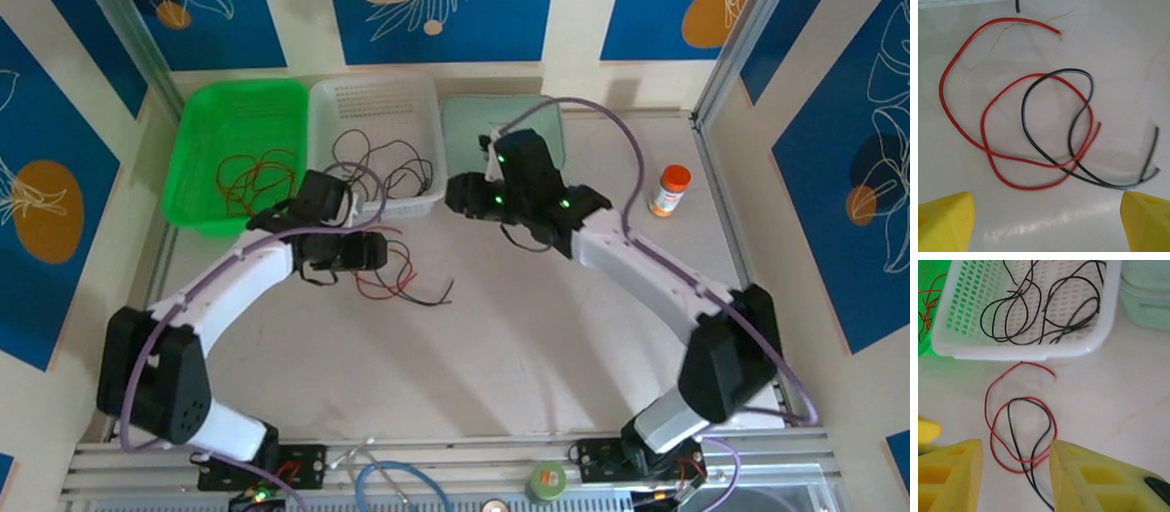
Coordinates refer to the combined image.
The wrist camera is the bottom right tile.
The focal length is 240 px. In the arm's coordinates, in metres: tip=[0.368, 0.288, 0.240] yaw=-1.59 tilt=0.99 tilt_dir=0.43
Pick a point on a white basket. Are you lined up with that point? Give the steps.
White basket: at (1020, 350)
Going straight down, the gripper lands at: (1125, 458)
Gap right in the picture ~ -0.071 m
Gap up in the picture ~ 0.109 m
Picture right, in the arm's axes = (cos(yaw), sin(yaw)) = (cos(-1.59), sin(-1.59)) = (-0.019, -1.000)
Picture up, in the arm's axes = (-sin(yaw), cos(yaw)) = (1.000, -0.019)
Move = gap right * picture right + gap up * picture up = -0.071 * (-0.019, -1.000) + 0.109 * (1.000, -0.019) = (0.110, 0.069) m
Goal = tip + move = (0.368, 0.288) + (0.110, 0.069) = (0.478, 0.357) m
Distance to move = sqrt(0.110**2 + 0.069**2) = 0.130 m
Lined up (within 0.02 m)? 0.130 >= 0.02, so no
